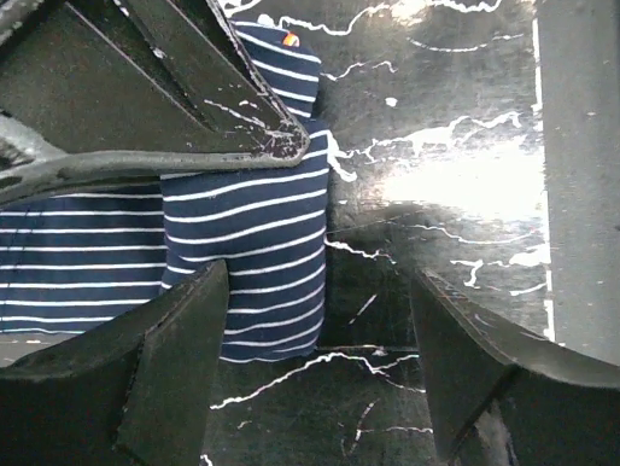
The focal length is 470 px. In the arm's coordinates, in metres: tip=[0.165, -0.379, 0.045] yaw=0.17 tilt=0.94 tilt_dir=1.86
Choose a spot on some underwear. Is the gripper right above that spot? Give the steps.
Underwear: at (62, 263)
Spot straight below the gripper: (325, 278)
Error right in the image ~ -0.093 m
Error up in the image ~ 0.004 m
Image right, in the arm's axes = (cos(yaw), sin(yaw)) = (cos(0.17), sin(0.17)) = (0.986, 0.169)
Image up, in the arm's axes = (-sin(yaw), cos(yaw)) = (-0.169, 0.986)
Move = error right * image right + error up * image up = -0.093 * (0.986, 0.169) + 0.004 * (-0.169, 0.986) = (-0.092, -0.012) m
Goal = tip + move = (0.165, -0.379) + (-0.092, -0.012) = (0.073, -0.391) m
Length of the move = sqrt((-0.092)**2 + (-0.012)**2) = 0.093 m
Lined up (within 0.02 m)? 0.093 >= 0.02, so no
